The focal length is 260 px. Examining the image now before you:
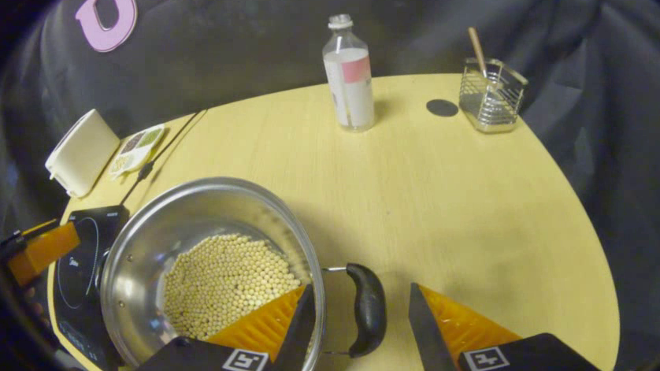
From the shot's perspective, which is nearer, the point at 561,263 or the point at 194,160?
the point at 561,263

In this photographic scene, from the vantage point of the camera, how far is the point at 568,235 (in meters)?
0.204

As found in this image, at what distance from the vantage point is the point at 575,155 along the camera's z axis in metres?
0.471

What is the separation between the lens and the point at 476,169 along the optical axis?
0.984ft

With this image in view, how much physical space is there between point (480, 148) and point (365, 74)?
0.682 ft

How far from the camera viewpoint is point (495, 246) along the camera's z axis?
228 millimetres

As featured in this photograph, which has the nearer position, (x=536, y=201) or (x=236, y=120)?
(x=536, y=201)

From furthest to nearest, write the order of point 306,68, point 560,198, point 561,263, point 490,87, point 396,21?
point 306,68, point 396,21, point 490,87, point 560,198, point 561,263

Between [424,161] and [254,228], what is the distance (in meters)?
0.240

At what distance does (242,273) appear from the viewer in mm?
260

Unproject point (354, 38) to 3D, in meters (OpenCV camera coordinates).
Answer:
(0.026, -0.223, 0.283)

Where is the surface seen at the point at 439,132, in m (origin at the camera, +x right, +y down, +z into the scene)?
(0.169, -0.095, 0.358)

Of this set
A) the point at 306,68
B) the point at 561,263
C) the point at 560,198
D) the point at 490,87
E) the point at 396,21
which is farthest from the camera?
the point at 306,68

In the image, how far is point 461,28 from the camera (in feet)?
1.203

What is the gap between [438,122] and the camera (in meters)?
0.373

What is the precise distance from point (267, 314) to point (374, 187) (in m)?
0.233

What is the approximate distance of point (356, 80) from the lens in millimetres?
315

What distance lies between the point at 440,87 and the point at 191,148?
52.5 cm

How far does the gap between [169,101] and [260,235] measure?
0.508m

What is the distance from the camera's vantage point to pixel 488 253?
8.87 inches

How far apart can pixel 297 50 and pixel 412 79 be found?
0.823 feet

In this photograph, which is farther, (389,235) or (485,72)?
(485,72)

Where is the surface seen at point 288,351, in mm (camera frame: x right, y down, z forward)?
(-20, 78, 84)
